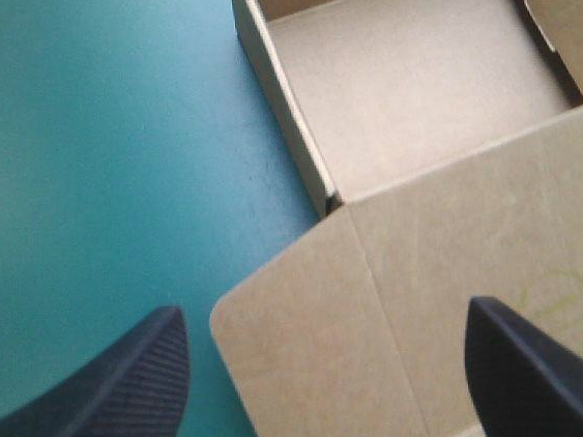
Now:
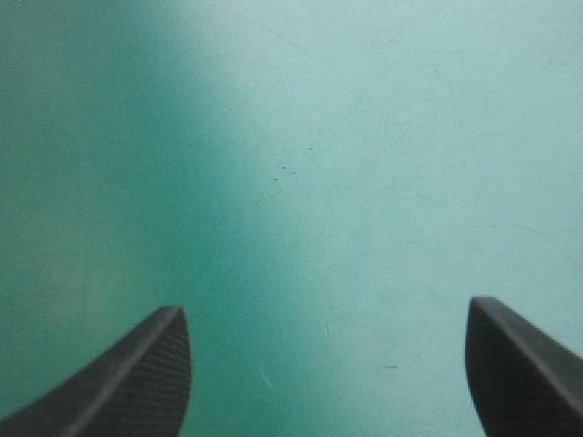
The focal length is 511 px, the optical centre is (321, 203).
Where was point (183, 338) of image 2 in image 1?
on the gripper
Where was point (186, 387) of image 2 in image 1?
on the gripper
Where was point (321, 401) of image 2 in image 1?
out of view
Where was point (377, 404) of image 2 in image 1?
out of view
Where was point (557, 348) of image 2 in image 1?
on the gripper
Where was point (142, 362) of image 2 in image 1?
on the gripper
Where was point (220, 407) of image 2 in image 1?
out of view
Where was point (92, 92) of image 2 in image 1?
out of view
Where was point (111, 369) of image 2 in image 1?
on the gripper
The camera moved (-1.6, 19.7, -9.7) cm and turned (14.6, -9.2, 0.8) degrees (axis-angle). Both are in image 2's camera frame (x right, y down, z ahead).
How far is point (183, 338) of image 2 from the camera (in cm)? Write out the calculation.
Match in image 1: it moves with the camera, so can't triangulate
Depth by eye ~ 11.7 cm
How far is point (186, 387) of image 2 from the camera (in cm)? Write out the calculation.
Match in image 1: it moves with the camera, so can't triangulate
Depth by eye ~ 11.8 cm
